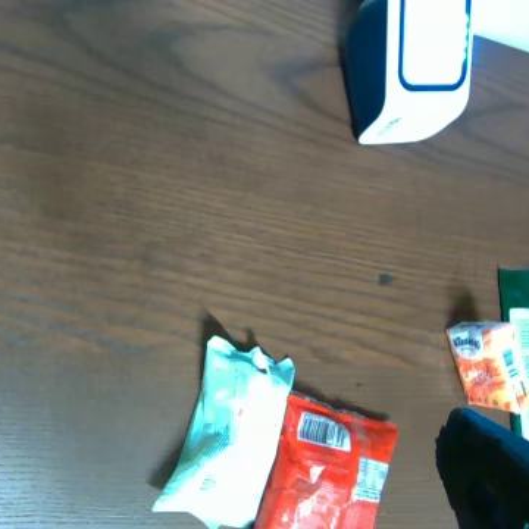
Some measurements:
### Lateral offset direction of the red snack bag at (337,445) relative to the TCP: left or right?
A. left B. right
B

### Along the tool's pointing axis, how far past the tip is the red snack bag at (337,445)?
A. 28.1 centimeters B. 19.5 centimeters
B

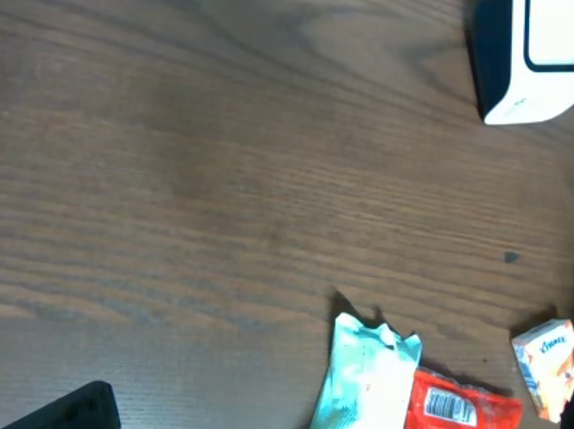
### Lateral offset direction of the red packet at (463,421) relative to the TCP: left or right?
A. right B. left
A

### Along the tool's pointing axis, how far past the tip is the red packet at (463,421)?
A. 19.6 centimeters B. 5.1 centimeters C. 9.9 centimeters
A

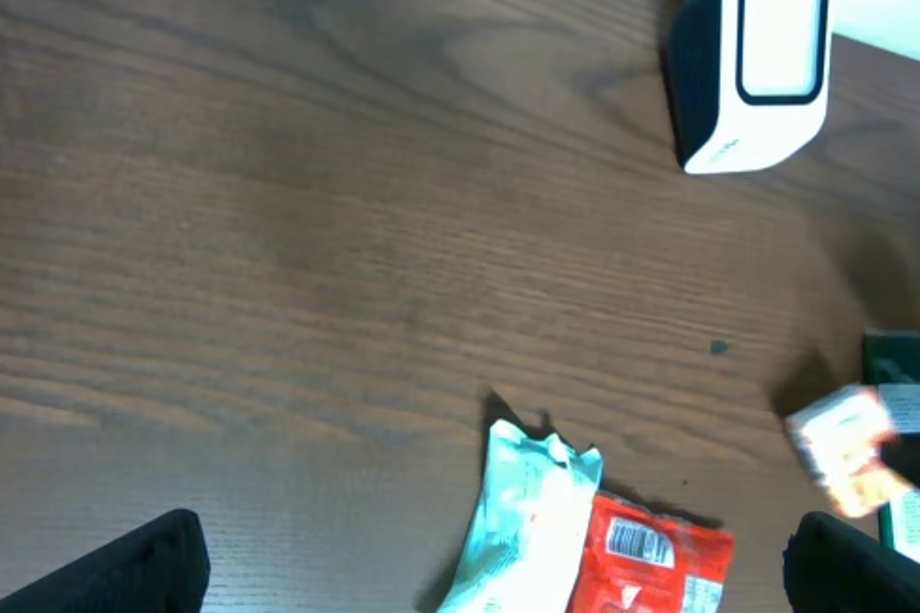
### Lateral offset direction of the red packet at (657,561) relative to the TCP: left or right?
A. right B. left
A

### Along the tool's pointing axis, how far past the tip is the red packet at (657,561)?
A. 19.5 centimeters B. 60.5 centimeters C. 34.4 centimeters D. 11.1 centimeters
A

